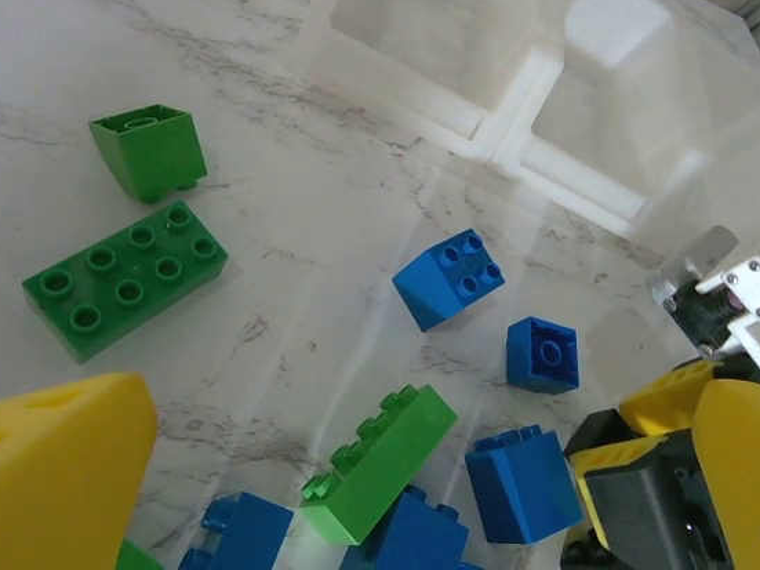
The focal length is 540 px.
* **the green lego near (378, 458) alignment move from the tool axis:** 0.7 inches to the left, then 3.9 inches down
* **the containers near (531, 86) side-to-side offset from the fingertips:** 2.2 inches to the right
